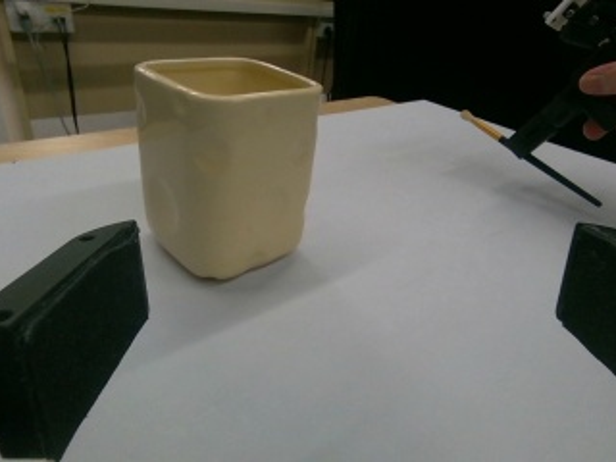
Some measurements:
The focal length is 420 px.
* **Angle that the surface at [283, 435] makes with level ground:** 0°
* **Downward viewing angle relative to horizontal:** 32°
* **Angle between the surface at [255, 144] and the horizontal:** 89°
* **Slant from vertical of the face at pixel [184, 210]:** 1°
